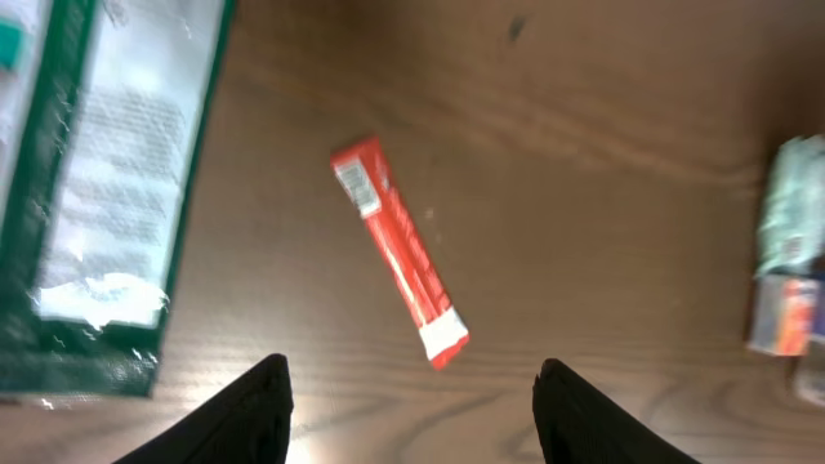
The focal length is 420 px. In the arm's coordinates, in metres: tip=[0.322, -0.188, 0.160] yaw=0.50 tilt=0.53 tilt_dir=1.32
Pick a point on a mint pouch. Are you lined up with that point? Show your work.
Mint pouch: at (133, 50)
Going straight down, the gripper lands at: (308, 266)
Gap right in the picture ≈ -0.086 m
Gap up in the picture ≈ 0.114 m
Picture right, in the arm's axes = (cos(yaw), sin(yaw)) = (cos(0.50), sin(0.50)) = (0.878, 0.479)
Picture up, in the arm's axes = (-sin(yaw), cos(yaw)) = (-0.479, 0.878)
Move = gap right · picture right + gap up · picture up = -0.086 · (0.878, 0.479) + 0.114 · (-0.479, 0.878) = (-0.130, 0.059) m
Target = tip + move = (0.322, -0.188) + (-0.130, 0.059) = (0.192, -0.129) m
Length of the move = √((-0.130)² + 0.059²) = 0.143 m
Lined up (within 0.02 m)? 0.143 ≥ 0.02, so no
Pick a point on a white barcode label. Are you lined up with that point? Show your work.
White barcode label: at (351, 173)
Going straight down, the gripper lands at: (308, 266)
Gap right in the picture ≈ 0.024 m
Gap up in the picture ≈ 0.057 m
Picture right, in the arm's axes = (cos(yaw), sin(yaw)) = (cos(0.50), sin(0.50)) = (0.878, 0.479)
Picture up, in the arm's axes = (-sin(yaw), cos(yaw)) = (-0.479, 0.878)
Move = gap right · picture right + gap up · picture up = 0.024 · (0.878, 0.479) + 0.057 · (-0.479, 0.878) = (-0.006, 0.062) m
Target = tip + move = (0.322, -0.188) + (-0.006, 0.062) = (0.316, -0.126) m
Length of the move = √((-0.006)² + 0.062²) = 0.062 m
Lined up (within 0.02 m)? 0.062 ≥ 0.02, so no
